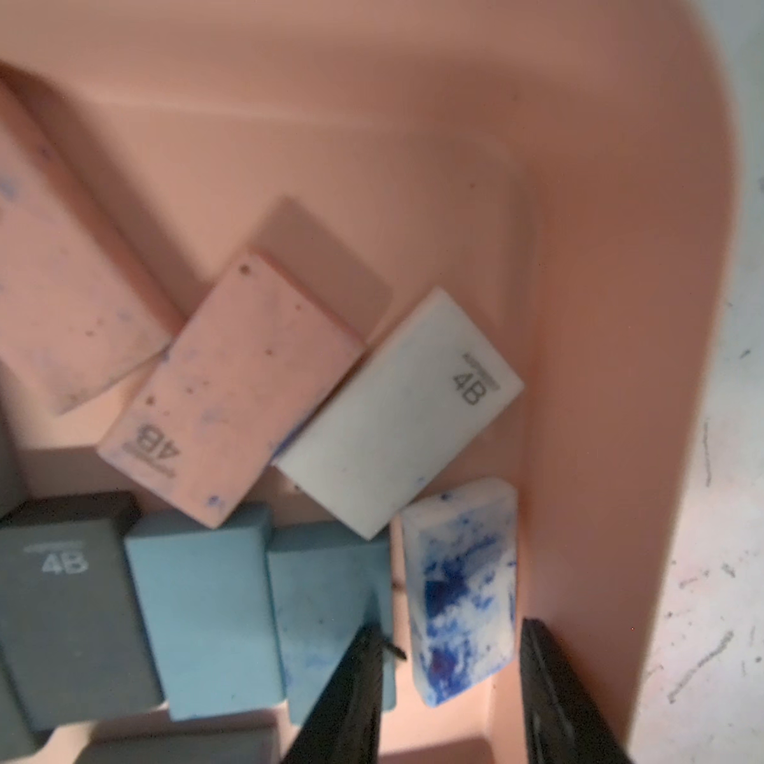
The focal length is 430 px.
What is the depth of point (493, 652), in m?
0.098
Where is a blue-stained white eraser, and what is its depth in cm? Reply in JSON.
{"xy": [458, 529], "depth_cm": 8.9}
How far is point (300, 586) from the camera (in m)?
0.088
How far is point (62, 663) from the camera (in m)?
0.084
